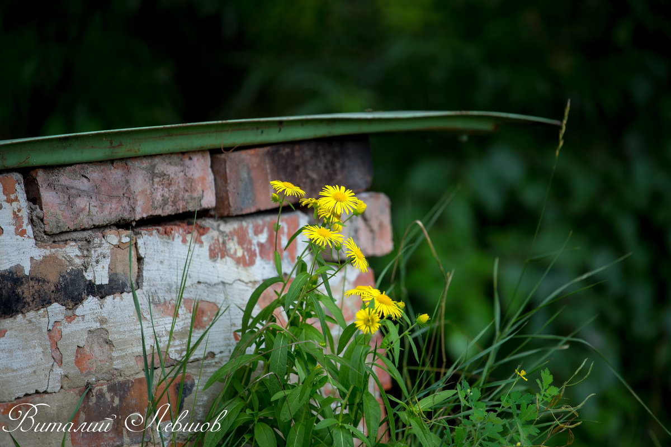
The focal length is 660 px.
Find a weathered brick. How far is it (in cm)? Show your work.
Location: (122, 190)
Opposite edges: (36, 200), (212, 180)
Size in pixels = sqrt((212 - 36)^2 + (200 - 180)^2) = 177 px
True size: about 22.9 cm
Depth = focal length * true size / size in pixels = 660 * 22.9 / 177 = 85.4 cm
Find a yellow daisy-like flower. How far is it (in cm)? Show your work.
Location: (338, 199)
Opposite edges: (319, 193), (356, 204)
Size in pixels = sqrt((356 - 319)^2 + (204 - 193)^2) = 39 px
True size: about 4.9 cm
Depth = focal length * true size / size in pixels = 660 * 4.9 / 39 = 82.9 cm
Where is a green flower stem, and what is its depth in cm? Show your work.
Location: (278, 218)
Opposite edges: (275, 251), (284, 191)
Size in pixels = sqrt((284 - 275)^2 + (251 - 191)^2) = 61 px
True size: about 7.3 cm
Depth = focal length * true size / size in pixels = 660 * 7.3 / 61 = 79.0 cm
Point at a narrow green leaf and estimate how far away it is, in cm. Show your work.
Location: (278, 362)
Opposite edges: (273, 393), (282, 332)
Size in pixels = sqrt((282 - 273)^2 + (393 - 332)^2) = 62 px
True size: about 7.1 cm
Depth = focal length * true size / size in pixels = 660 * 7.1 / 62 = 75.6 cm
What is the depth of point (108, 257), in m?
0.84
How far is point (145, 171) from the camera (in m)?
0.87
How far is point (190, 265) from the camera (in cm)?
90.4
